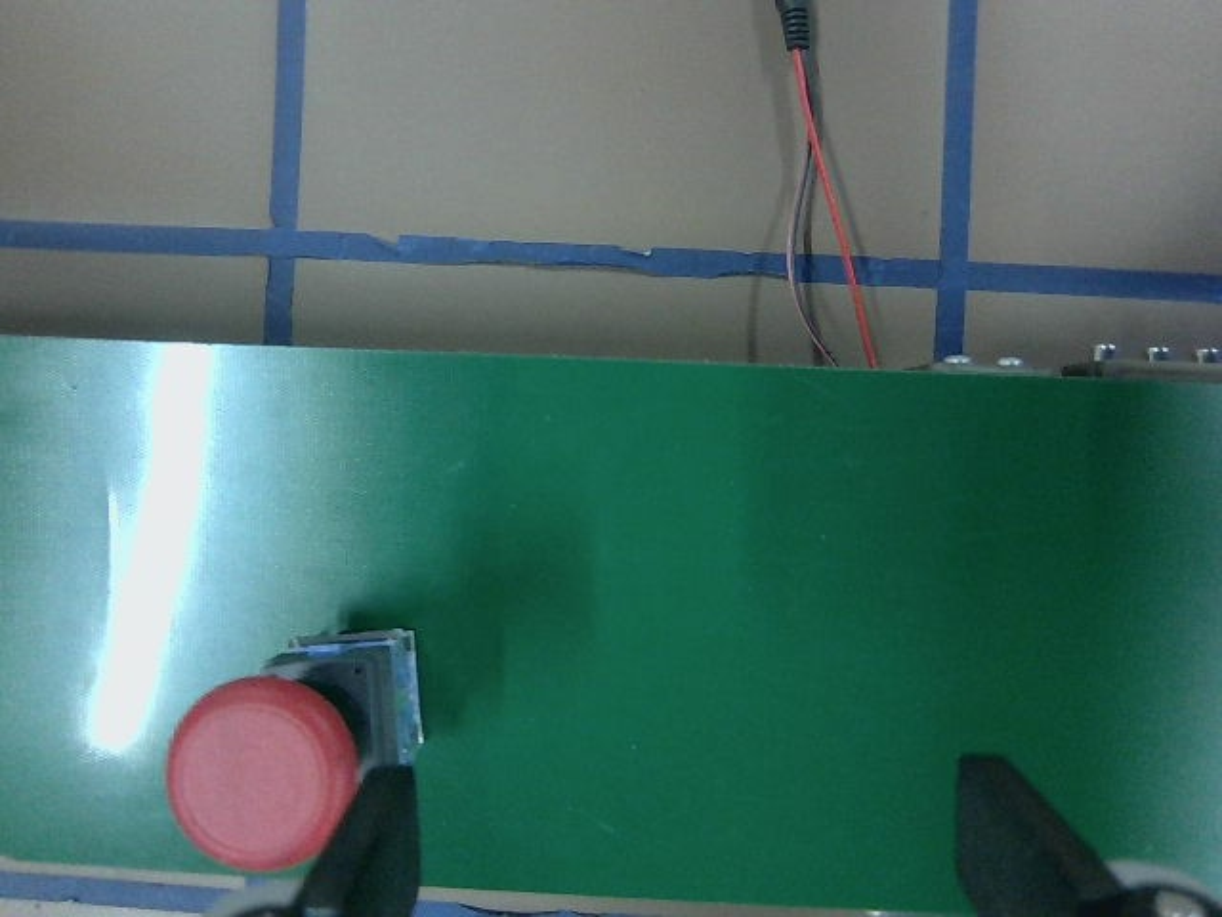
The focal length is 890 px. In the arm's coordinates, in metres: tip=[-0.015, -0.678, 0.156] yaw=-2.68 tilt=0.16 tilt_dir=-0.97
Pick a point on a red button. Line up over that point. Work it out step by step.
Red button: pixel (260, 774)
Going straight down, the gripper lands at: (666, 679)
Offset right in the picture ≈ -0.092 m
Offset up in the picture ≈ -0.009 m
Picture right, in the arm's axes = (cos(yaw), sin(yaw)) = (cos(-2.68), sin(-2.68)) = (-0.895, -0.445)
Picture up, in the arm's axes = (-sin(yaw), cos(yaw)) = (0.445, -0.895)
Move = offset right * picture right + offset up * picture up = -0.092 * (-0.895, -0.445) + (-0.009) * (0.445, -0.895) = (0.078, 0.049) m
Goal = tip + move = (-0.015, -0.678) + (0.078, 0.049) = (0.063, -0.629) m
Length of the move = sqrt(0.078^2 + 0.049^2) = 0.092 m
Already lined up (within 0.02 m)? 0.092 >= 0.02, so no
